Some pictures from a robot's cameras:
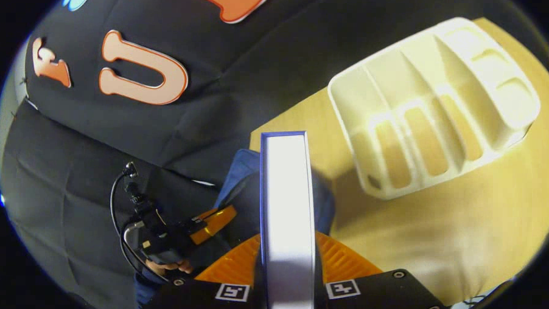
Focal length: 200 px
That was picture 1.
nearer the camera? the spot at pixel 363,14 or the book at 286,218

the book at 286,218

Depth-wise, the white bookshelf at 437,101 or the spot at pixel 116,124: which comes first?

the white bookshelf at 437,101

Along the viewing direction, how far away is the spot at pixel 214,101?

58.5 centimeters

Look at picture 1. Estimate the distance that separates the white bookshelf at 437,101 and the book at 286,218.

45.0 centimeters

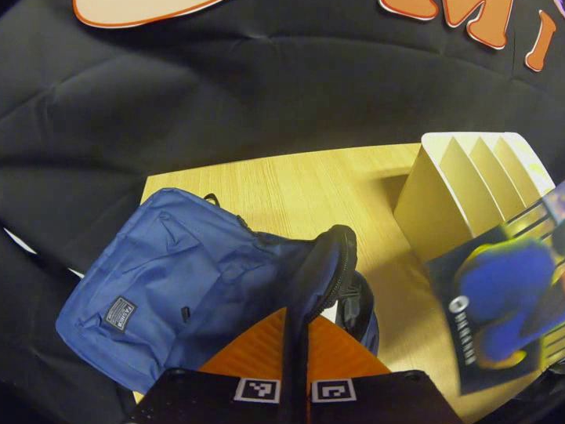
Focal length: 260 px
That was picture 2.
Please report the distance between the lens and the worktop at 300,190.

52.6 centimeters

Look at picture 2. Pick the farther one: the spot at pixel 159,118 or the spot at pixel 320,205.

the spot at pixel 320,205

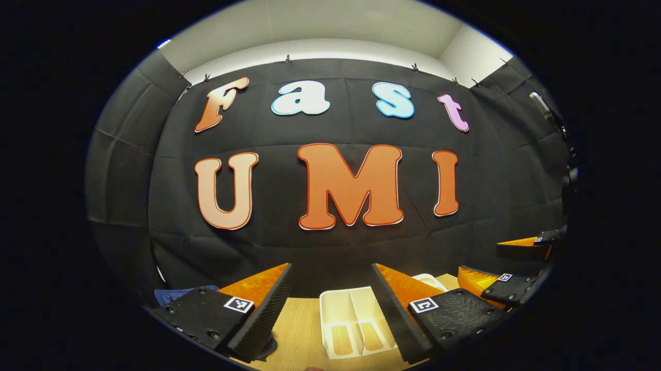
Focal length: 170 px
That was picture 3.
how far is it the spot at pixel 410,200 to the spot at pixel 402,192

4.8 centimeters

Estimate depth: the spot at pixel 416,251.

56.1 centimeters

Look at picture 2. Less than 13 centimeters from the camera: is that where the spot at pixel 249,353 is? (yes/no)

yes

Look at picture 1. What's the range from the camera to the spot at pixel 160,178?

76.4 centimeters

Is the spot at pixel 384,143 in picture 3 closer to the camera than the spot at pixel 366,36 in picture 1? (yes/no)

no

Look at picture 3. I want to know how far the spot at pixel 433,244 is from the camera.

54.8 centimeters

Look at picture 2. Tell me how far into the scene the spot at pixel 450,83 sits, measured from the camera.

39.9 centimeters

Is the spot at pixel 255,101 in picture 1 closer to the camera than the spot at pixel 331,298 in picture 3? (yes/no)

no

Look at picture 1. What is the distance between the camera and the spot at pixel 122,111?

53.0 centimeters

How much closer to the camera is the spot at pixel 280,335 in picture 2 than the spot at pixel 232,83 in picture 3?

40.8 centimeters

